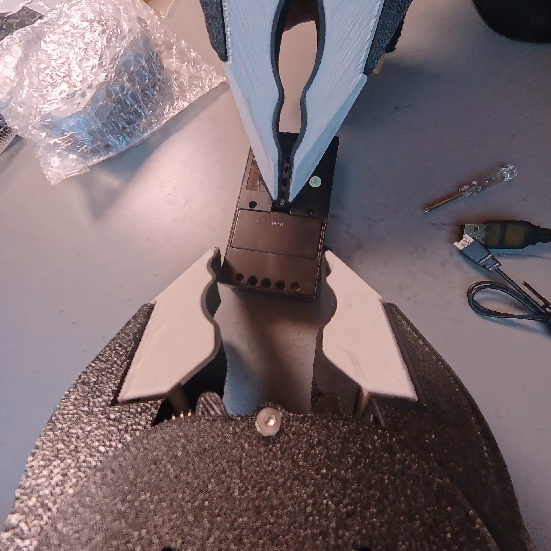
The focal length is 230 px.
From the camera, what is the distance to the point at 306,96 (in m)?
0.101

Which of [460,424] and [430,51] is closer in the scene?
[460,424]

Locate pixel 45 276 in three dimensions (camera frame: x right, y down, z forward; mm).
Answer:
(-170, 1, 170)

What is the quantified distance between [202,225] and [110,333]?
9.7cm

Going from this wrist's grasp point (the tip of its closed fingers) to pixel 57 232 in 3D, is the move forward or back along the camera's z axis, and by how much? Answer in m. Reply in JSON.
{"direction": "forward", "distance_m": 0.025}

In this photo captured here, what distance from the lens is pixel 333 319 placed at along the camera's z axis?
84 mm

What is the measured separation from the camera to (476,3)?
18.2 centimetres

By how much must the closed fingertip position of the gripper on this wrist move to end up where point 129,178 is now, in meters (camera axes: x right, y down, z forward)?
(-0.115, -0.062, 0.030)

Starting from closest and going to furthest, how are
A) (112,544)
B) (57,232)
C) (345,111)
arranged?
(112,544) < (345,111) < (57,232)

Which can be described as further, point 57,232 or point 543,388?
point 57,232

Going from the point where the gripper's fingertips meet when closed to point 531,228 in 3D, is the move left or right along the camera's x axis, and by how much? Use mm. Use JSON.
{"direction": "right", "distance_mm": 149}

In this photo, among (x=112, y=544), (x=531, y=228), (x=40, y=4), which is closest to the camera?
(x=112, y=544)

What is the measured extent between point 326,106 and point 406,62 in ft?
0.473

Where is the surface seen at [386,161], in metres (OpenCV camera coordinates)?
(0.079, -0.081, 0.165)

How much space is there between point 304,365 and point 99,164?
0.222 metres

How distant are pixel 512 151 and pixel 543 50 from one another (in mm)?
91

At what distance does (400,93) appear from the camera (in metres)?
0.175

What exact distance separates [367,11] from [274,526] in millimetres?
151

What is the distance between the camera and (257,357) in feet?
0.475

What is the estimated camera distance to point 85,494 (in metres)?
0.042

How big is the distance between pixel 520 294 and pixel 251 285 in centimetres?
15.2

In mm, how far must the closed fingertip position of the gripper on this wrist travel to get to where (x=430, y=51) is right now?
203

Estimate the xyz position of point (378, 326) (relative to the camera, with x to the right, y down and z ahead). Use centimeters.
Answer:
(3.7, 1.8, 8.3)

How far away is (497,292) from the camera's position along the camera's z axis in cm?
14.0

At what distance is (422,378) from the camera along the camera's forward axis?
6.6 centimetres

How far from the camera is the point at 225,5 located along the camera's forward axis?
0.288ft

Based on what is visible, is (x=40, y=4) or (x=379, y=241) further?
(x=40, y=4)
